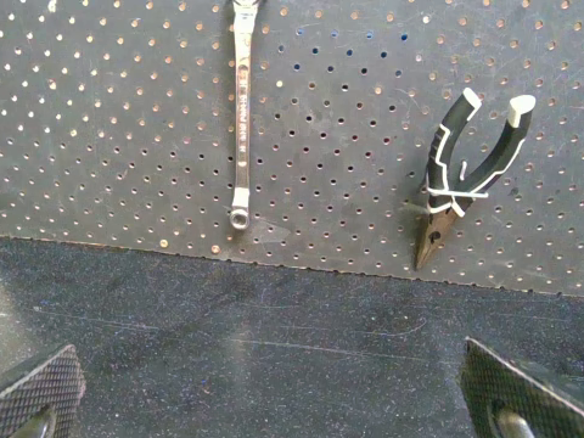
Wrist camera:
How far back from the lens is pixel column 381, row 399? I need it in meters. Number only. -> 0.269
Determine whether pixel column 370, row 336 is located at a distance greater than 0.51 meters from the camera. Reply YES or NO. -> NO
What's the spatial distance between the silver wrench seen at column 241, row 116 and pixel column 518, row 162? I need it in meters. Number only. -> 0.229
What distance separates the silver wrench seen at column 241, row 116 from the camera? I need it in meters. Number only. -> 0.319
